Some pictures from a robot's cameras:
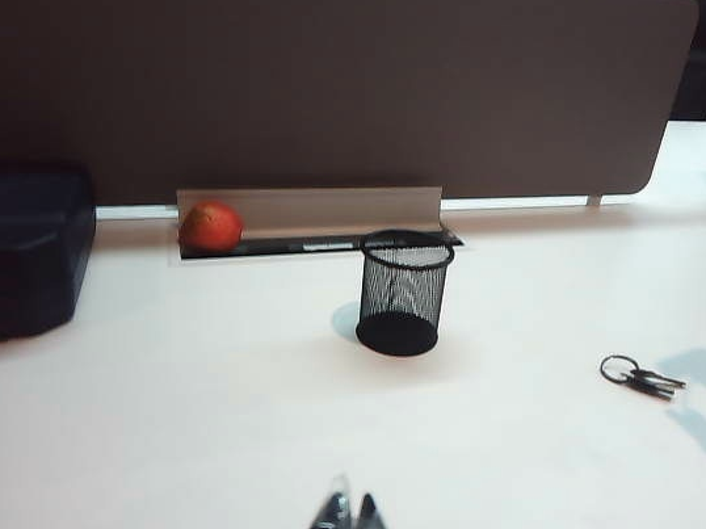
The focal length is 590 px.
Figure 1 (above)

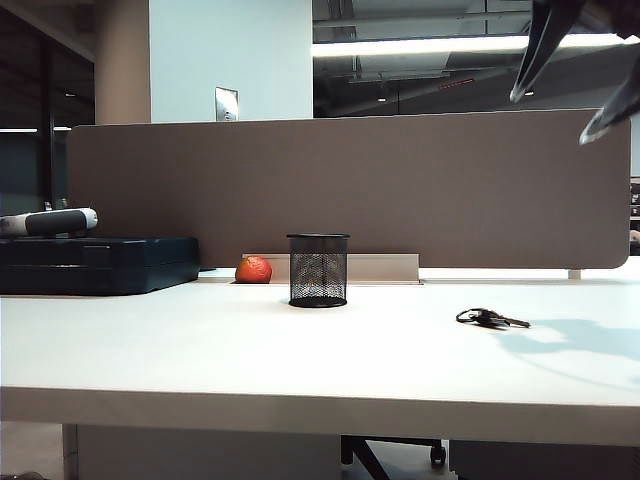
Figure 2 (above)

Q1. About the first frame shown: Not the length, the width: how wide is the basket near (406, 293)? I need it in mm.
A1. approx. 79 mm

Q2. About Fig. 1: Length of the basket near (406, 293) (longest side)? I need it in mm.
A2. approx. 124 mm

